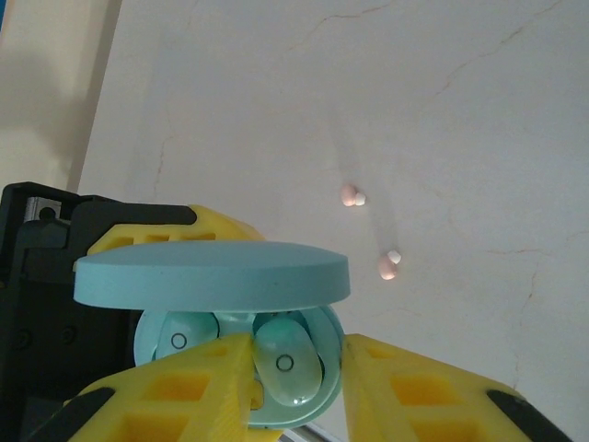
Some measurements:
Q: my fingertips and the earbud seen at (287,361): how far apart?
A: 0.8 centimeters
